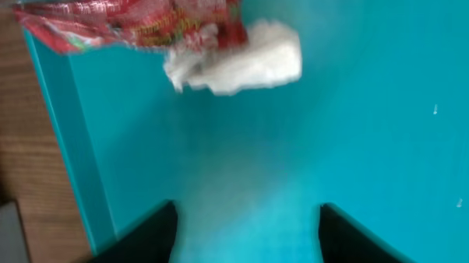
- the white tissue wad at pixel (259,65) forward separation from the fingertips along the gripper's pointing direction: 7.0 cm.
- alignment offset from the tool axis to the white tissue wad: 0.6 cm right / 3.9 cm up.
